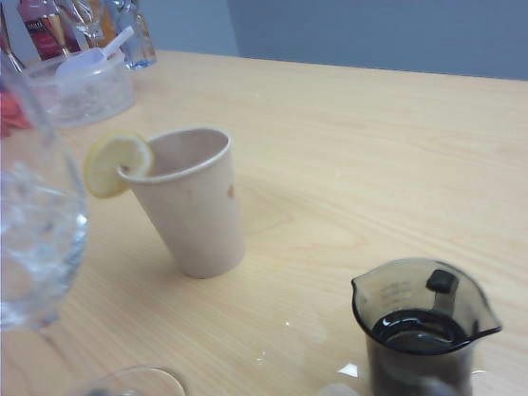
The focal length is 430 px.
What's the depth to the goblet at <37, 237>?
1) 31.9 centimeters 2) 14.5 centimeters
2
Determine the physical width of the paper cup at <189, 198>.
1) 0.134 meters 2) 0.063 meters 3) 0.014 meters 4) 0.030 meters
2
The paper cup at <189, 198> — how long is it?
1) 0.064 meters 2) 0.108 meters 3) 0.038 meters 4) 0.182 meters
2
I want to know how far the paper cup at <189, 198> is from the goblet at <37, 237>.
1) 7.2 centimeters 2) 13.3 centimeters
2
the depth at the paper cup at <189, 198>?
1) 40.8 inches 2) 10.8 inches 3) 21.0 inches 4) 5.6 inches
2
